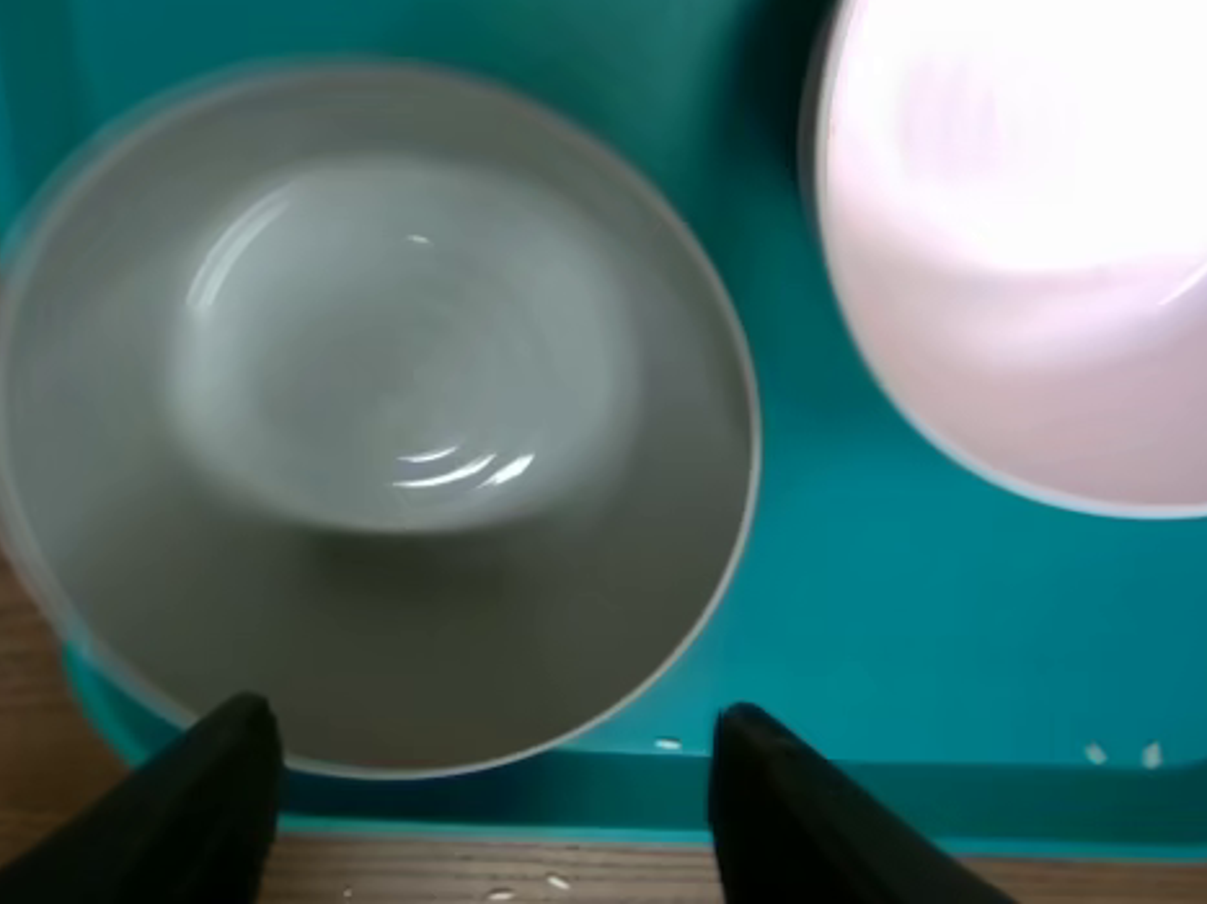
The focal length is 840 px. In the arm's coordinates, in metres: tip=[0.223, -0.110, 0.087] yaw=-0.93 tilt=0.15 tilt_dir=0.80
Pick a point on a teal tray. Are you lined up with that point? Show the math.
Teal tray: at (970, 631)
Where the gripper would land: (505, 468)
Error right in the picture ~ 0.109 m
Error up in the picture ~ -0.041 m
Picture right, in the arm's axes = (cos(yaw), sin(yaw)) = (cos(-0.93), sin(-0.93)) = (0.598, -0.802)
Picture up, in the arm's axes = (-sin(yaw), cos(yaw)) = (0.802, 0.598)
Move = error right * picture right + error up * picture up = 0.109 * (0.598, -0.802) + (-0.041) * (0.802, 0.598) = (0.032, -0.112) m
Target = tip + move = (0.223, -0.110) + (0.032, -0.112) = (0.255, -0.222) m
Distance to move = sqrt(0.032**2 + (-0.112)**2) = 0.116 m
Lined up (within 0.02 m)? 0.116 >= 0.02, so no
